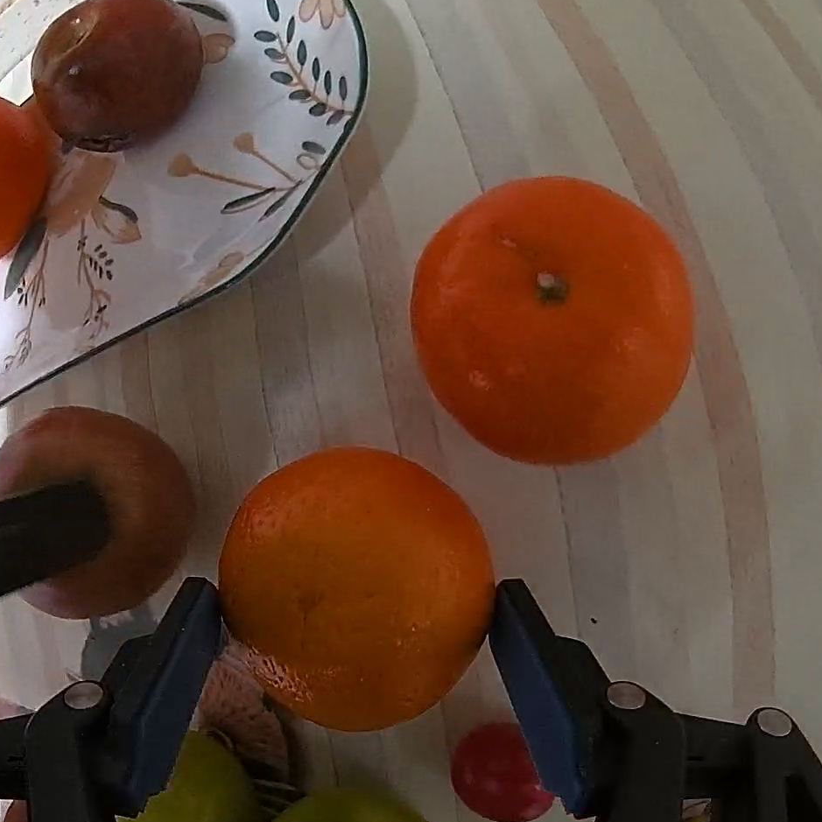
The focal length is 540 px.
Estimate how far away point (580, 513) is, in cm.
12.9
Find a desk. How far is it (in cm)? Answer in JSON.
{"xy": [751, 293], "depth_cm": 11.2}
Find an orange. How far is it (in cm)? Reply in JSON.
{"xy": [354, 586], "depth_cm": 9.7}
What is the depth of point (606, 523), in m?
0.13
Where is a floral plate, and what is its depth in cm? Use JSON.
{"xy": [270, 144], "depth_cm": 15.6}
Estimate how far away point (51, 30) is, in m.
0.13
